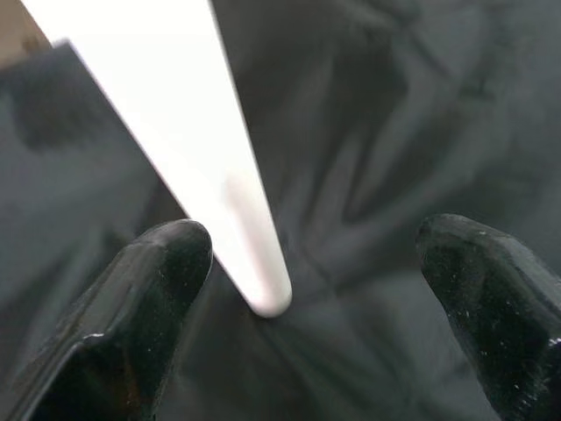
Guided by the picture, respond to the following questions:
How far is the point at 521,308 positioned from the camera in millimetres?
61

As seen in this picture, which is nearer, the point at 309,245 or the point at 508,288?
the point at 508,288

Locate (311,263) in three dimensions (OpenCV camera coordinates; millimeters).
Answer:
(14, 27, 180)

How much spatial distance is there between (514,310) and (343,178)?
0.482ft

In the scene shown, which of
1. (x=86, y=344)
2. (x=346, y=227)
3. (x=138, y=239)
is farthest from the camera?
(x=346, y=227)

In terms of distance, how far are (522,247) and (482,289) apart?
0.043ft

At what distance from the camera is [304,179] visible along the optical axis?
0.21 m

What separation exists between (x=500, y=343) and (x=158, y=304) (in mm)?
66

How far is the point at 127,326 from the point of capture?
6.0 centimetres

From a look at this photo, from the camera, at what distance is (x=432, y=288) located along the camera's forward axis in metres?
0.10

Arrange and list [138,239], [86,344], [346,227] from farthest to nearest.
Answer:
[346,227], [138,239], [86,344]

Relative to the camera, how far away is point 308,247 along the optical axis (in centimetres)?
18.5

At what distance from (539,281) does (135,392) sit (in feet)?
0.25

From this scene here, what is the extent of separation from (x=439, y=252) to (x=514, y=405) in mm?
35

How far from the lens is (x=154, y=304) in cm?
6.8

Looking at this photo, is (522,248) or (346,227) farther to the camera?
(346,227)

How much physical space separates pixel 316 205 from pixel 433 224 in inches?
4.15

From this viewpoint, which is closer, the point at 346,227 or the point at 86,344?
the point at 86,344

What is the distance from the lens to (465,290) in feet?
0.26

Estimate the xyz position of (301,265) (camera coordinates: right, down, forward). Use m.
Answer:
(0.009, 0.028, 0.181)

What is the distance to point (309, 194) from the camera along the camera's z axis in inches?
8.00

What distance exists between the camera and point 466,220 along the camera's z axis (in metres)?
0.09

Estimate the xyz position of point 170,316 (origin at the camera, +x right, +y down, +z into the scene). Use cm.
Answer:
(-2.3, 2.2, 7.4)
